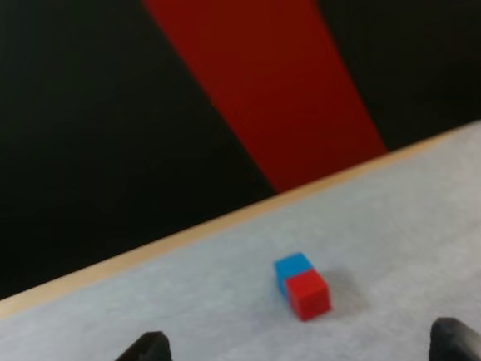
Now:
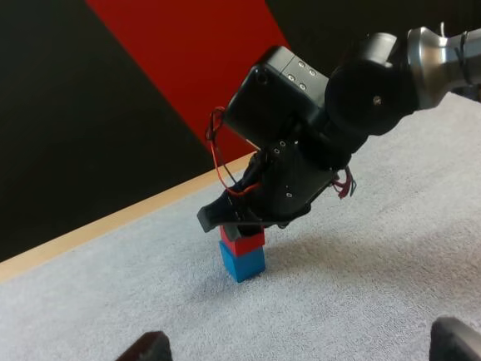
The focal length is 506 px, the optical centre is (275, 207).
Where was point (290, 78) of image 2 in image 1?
moved
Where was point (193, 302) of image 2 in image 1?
[245, 317]
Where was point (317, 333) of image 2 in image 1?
[365, 357]
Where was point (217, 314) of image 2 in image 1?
[268, 329]
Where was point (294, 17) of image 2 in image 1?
[362, 59]
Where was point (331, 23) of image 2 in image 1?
[398, 65]
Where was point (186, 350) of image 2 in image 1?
out of view
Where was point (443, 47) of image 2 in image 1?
moved
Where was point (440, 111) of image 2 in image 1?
out of view
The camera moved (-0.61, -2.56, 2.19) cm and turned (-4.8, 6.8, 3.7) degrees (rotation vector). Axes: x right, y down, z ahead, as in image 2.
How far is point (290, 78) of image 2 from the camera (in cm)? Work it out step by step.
Match in image 1: it moved, so can't triangulate
Depth ≈ 39.0 cm
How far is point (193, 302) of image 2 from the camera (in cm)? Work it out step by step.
Match in image 1: (245, 317)
Lens distortion: small
Without the rotation = (245, 317) rotated by (4.8, -6.8, -3.7) degrees = (191, 278)
Disparity in y = 278 - 302 = -24 px
Pixels from centre = 278 - 207 = 71 px
Depth = (focal length · move down - pixels from centre · move ahead) / disparity = (506 · (-2.56) - 71 · 2.19) / (-24) = (-1295.36 - 155.49) / (-24) = -1450.85 / (-24) = 60.5 cm
